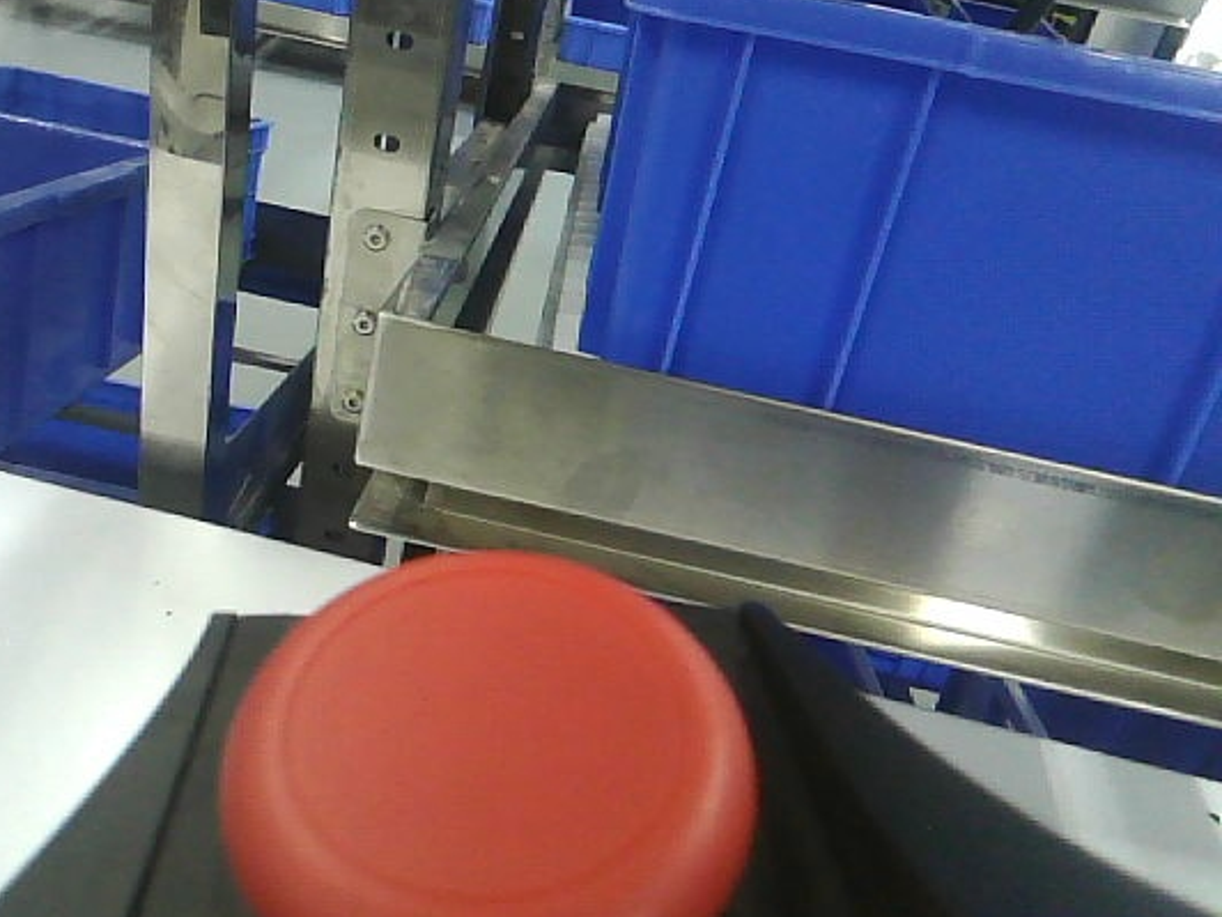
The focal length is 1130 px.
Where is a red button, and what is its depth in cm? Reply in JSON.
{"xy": [490, 771], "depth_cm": 8.4}
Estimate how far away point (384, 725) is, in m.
0.087
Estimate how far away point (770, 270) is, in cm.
44.3
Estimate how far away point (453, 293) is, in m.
0.537
